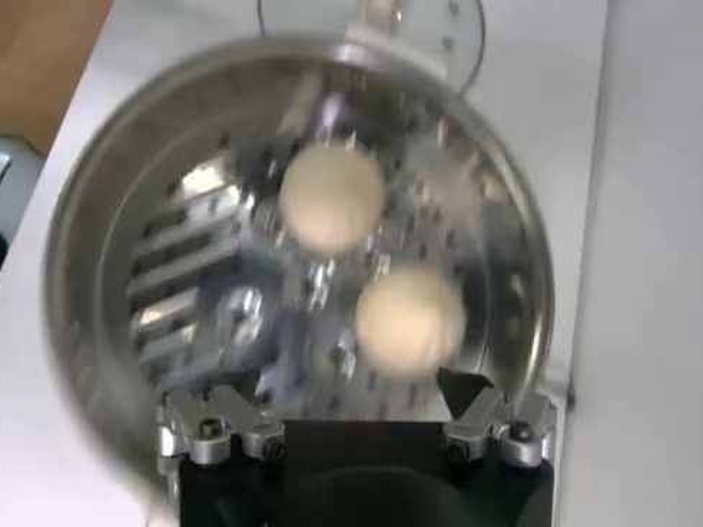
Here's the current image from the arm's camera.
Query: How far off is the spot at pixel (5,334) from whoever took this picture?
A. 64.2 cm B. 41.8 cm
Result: B
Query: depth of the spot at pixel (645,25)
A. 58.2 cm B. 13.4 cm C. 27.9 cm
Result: A
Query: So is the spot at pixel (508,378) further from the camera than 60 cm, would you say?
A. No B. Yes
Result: A
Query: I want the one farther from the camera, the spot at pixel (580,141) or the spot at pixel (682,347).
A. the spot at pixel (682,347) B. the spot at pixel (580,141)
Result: B
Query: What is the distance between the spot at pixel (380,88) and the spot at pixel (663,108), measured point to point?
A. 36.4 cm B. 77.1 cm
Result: A
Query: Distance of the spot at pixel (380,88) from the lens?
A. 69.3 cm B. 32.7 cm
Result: B
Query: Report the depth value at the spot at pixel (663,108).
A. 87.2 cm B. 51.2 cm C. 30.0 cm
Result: B
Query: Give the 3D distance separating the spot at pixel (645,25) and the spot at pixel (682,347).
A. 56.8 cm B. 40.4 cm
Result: B
